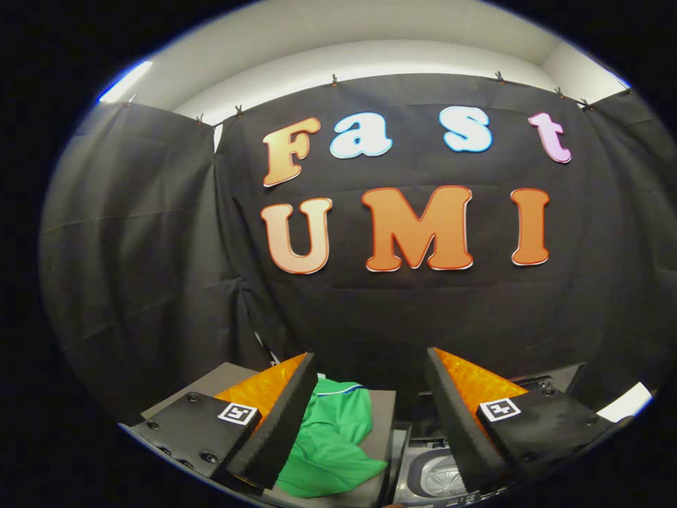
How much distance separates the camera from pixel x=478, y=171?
About 677 mm.

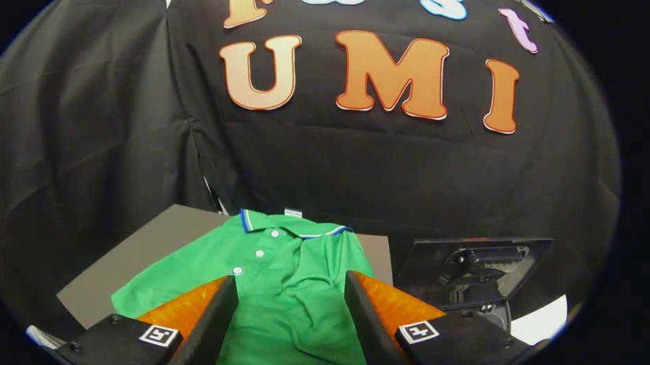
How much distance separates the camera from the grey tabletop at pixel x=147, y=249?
About 230 mm.

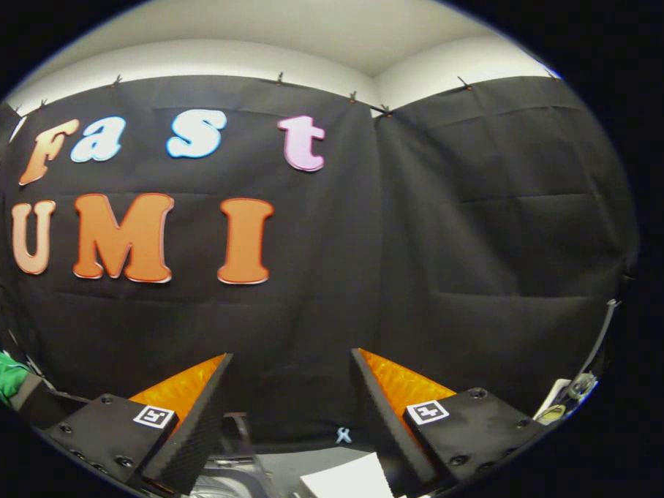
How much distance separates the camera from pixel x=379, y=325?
About 961 mm.

